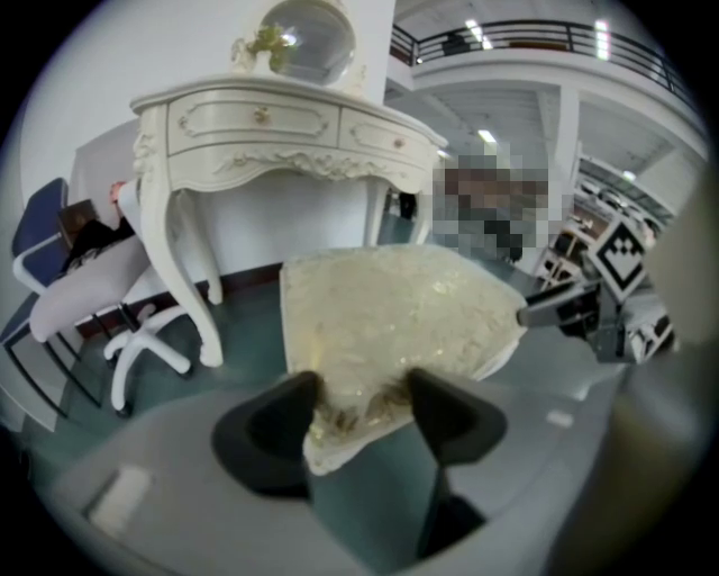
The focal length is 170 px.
> Is point (271, 284) more distant from the camera than 0.5 m?
yep
> Need depth of point (371, 230) from the camera. (in m) Just the number.
1.012
> Please tell me the depth of point (388, 223) as seen from the camera. (in m) Just the number.
2.696
> From where this photo was taken, how far away is point (239, 240) in m? Just the number.
0.681
> Compute the depth of point (242, 195) in camera coordinates. (in m) Just the number.
0.587
> dist point (242, 195) to point (388, 223) in m? Just the number.
2.419
> Estimate the distance between the camera and point (367, 195). (in m) Just the number.
0.939
> Please verify whether the lens is less than 0.93 m from point (401, 154).
yep
